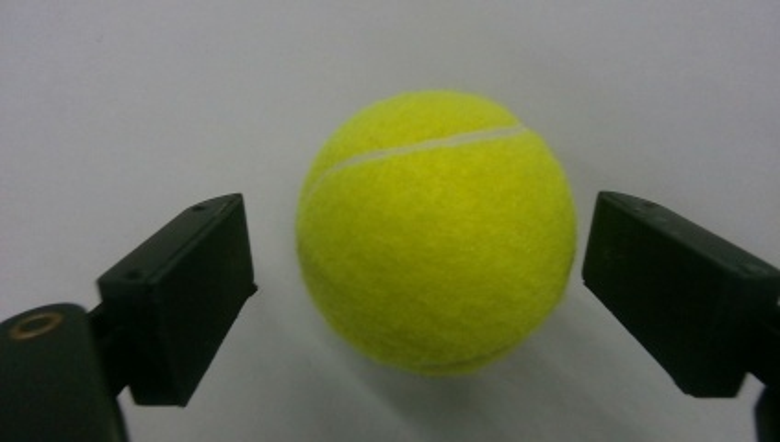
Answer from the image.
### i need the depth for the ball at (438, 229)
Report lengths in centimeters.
7.1 centimeters.

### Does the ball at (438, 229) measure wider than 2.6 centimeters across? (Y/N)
Y.

